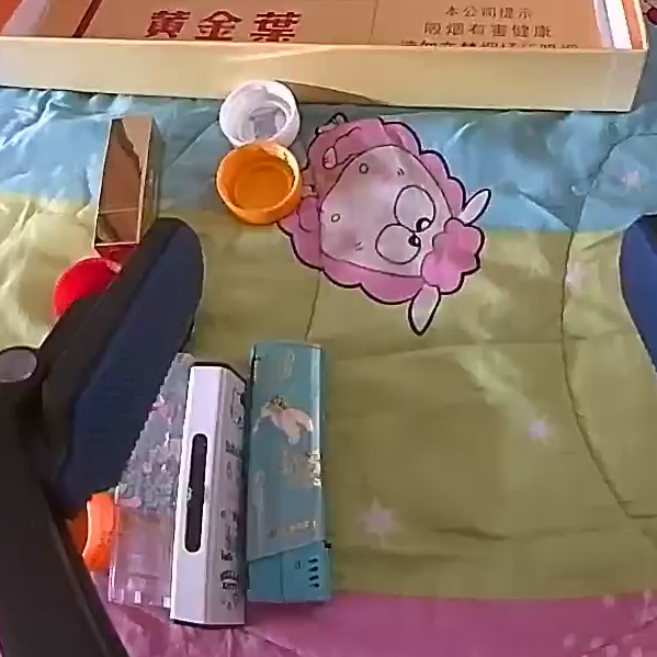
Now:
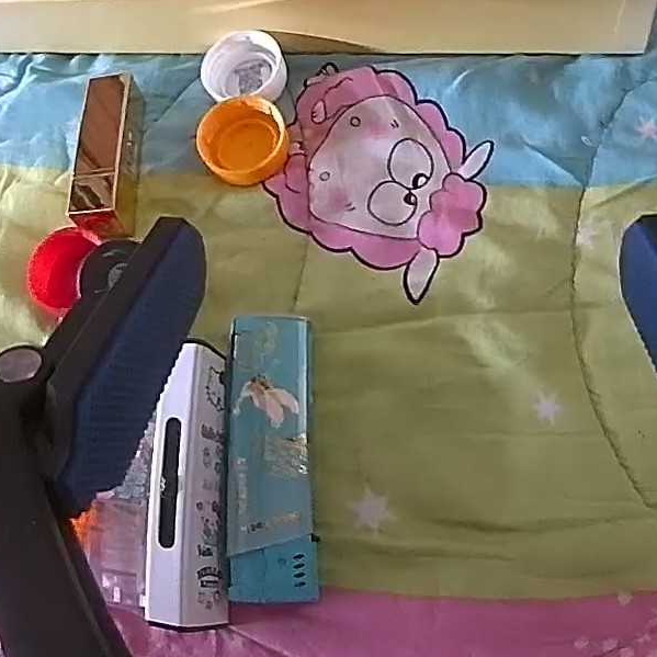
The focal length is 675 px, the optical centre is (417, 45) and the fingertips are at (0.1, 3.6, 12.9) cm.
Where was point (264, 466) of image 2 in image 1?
[281, 479]
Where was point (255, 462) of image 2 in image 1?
[272, 475]
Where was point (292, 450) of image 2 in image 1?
[307, 464]
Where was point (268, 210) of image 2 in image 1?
[282, 247]
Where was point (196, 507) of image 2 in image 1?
[220, 515]
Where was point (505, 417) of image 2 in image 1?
[501, 437]
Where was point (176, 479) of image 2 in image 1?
[202, 490]
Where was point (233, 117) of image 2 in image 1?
[249, 161]
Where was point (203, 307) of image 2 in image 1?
[211, 322]
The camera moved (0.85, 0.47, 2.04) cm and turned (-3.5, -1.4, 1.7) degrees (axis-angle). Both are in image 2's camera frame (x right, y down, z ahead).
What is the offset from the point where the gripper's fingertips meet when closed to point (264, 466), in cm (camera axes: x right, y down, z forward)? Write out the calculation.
Same point in image 1: (281, 479)
Lens distortion: too large to triangulate
Depth by eye: about 14.4 cm
Right of the camera: about -3.9 cm
Down from the camera: about 10.7 cm
From the fingertips = (right, down, depth) - fingertips = (-3.9, 10.7, 14.4) - (0.1, 3.6, 12.9) = (-4.0, 7.1, 1.5) cm
Between the fingers? no
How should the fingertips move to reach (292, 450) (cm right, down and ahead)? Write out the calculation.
Same point in image 1: (307, 464)
Lens distortion: significant, but it mostly cancels in the depth
Corrected for the turn = (307, 464) rotated by (3.5, 1.4, -1.7) degrees = (339, 410)
Disparity in x = 339 - 292 = 47 px
Pixels from centre = 339 - 417 = -78 px
Depth = (focal length * move right - pixels from centre * move ahead) / disparity = (675 * 0.85 - (-78) * 2.04) / 47 = (573.75 - (-159.12)) / 47 = 732.87 / 47 = 15.6 cm
Right of the camera: about -3.4 cm
Down from the camera: about 10.9 cm
From the fingertips = (right, down, depth) - fingertips = (-3.4, 10.9, 15.6) - (0.1, 3.6, 12.9) = (-3.5, 7.3, 2.7) cm
Between the fingers? no
